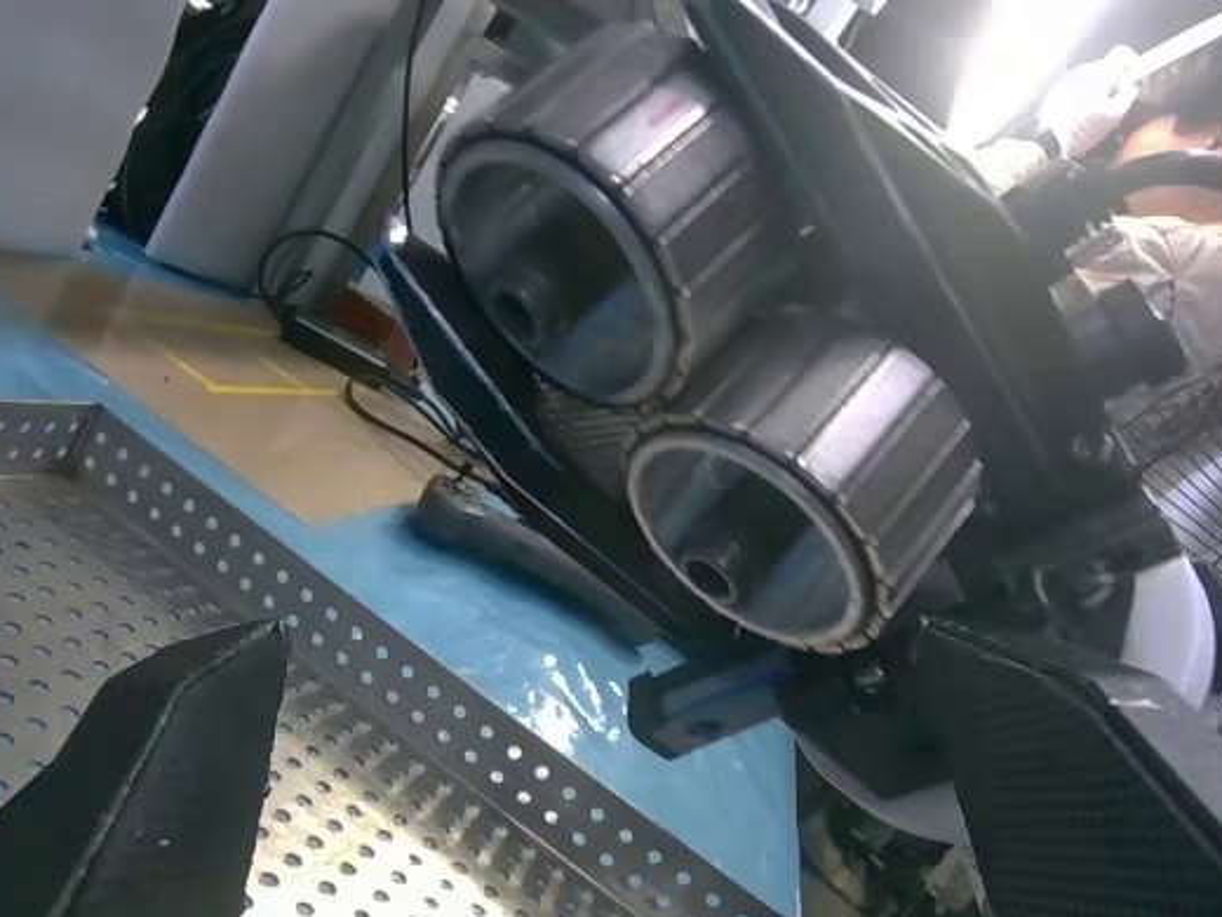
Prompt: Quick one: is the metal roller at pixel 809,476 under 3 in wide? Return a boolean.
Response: True

